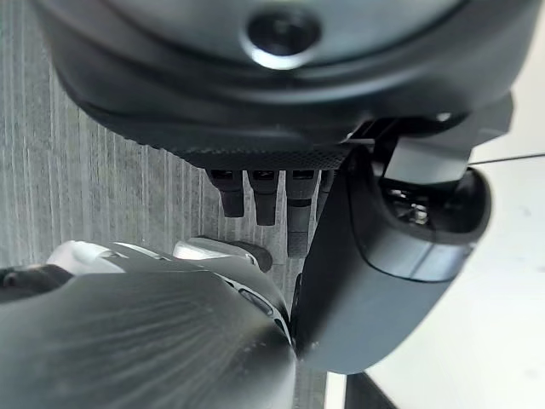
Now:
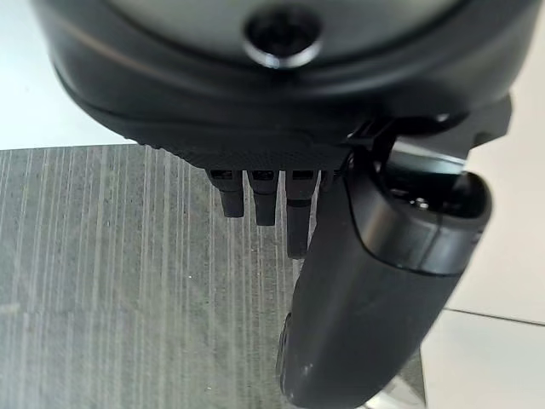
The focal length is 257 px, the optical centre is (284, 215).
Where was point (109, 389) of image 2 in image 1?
[25, 244]
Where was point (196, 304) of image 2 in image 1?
[122, 160]
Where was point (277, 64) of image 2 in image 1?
moved
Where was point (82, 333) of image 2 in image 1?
out of view
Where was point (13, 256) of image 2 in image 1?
out of view
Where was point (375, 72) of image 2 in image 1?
on the gripper
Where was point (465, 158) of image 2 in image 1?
on the gripper
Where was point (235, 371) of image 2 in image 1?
[169, 228]
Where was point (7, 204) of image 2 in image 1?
out of view
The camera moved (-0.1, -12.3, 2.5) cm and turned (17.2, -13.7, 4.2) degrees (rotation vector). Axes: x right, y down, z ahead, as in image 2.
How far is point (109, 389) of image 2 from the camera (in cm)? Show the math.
In image 1: (25, 244)
Lens distortion: small
Without the rotation = (25, 244) rotated by (-17.2, 13.7, -4.2) degrees = (116, 330)
Disparity in y = 330 − 389 = -59 px
Pixels from centre = 330 − 215 = 115 px
Depth = (focal length × move down − pixels from centre × move ahead) ÷ disparity = (257 × (-12.3) − 115 × 2.5) ÷ (-59) = (-3161.1 − 287.5) ÷ (-59) = -3448.6 ÷ (-59) = 58.5 cm
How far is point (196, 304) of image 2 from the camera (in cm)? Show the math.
In image 1: (122, 160)
Lens distortion: small
Without the rotation = (122, 160) rotated by (-17.2, 13.7, -4.2) degrees = (199, 248)
Disparity in y = 248 − 304 = -56 px
Pixels from centre = 248 − 215 = 33 px
Depth = (focal length × move down − pixels from centre × move ahead) ÷ disparity = (257 × (-12.3) − 33 × 2.5) ÷ (-56) = (-3161.1 − 82.5) ÷ (-56) = -3243.6 ÷ (-56) = 57.9 cm
